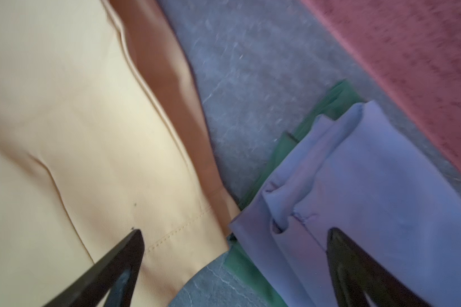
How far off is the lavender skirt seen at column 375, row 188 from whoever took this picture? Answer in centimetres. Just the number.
19.1
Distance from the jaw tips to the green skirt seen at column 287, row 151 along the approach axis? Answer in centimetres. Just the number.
11.8
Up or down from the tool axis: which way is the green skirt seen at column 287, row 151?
down
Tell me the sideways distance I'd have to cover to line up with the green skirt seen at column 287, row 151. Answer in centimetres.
right: 5.9
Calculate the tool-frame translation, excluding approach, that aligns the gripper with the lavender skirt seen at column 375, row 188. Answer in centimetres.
right: 14.3, down: 4.3
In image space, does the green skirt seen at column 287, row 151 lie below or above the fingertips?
above
